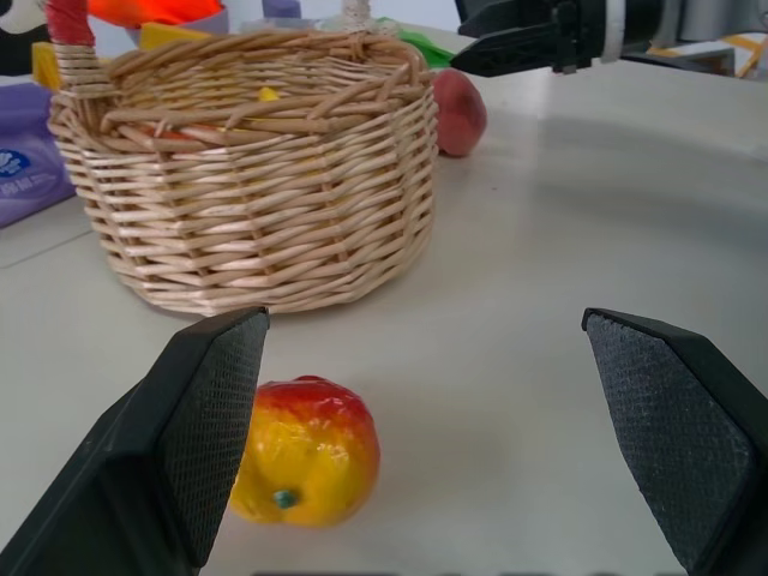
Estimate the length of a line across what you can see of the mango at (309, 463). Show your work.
Real size ≈ 4.6 cm
Edges: (294, 524), (330, 382)
Apparent size = √((330 - 294)² + (524 - 382)²) = 146 px
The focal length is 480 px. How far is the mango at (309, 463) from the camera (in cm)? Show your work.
Distance = focal length × real size / apparent size = 480 × 4.6 / 146 = 15.1 cm
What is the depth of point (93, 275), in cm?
28.3
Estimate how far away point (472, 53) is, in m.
0.331
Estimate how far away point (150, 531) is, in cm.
6.1
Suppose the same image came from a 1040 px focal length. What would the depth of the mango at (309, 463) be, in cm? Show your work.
Distance = focal length × real size / apparent size = 1040 × 4.6 / 146 = 32.8 cm
